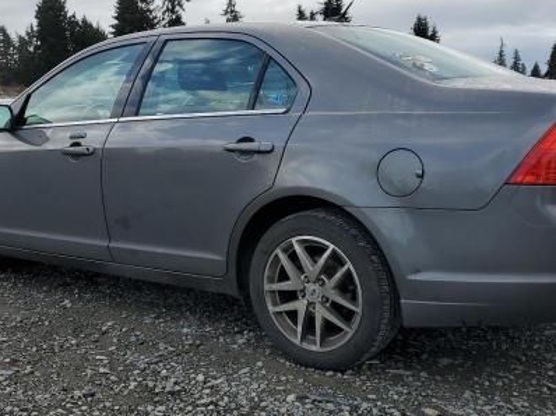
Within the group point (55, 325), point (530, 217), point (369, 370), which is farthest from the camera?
point (55, 325)

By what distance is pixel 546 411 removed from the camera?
2.86 m

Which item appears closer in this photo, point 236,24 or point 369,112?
point 369,112

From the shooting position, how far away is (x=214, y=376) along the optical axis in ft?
10.7

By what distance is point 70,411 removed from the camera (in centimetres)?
296

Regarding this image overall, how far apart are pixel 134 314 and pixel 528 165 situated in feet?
7.89

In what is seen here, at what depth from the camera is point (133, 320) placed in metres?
4.07

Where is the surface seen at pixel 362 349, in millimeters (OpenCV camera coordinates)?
(362, 608, 3119)

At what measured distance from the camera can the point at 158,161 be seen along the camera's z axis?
12.1 ft

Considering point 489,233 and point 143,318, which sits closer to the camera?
point 489,233

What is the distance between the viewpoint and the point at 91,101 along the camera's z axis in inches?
166

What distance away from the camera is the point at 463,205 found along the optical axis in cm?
281

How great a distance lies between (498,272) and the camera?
281 cm

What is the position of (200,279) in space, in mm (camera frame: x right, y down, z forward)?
(-387, 360, 3651)

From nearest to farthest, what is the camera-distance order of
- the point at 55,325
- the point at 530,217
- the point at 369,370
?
the point at 530,217 → the point at 369,370 → the point at 55,325

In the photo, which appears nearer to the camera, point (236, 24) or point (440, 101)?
point (440, 101)

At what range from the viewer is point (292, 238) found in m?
3.25

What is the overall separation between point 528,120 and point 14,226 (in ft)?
10.3

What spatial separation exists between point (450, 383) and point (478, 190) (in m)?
0.90

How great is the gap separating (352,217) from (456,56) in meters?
1.27

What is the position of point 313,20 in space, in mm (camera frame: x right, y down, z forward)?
(192, -1010, 3962)

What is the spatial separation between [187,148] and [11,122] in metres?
1.56

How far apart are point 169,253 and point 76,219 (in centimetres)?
75
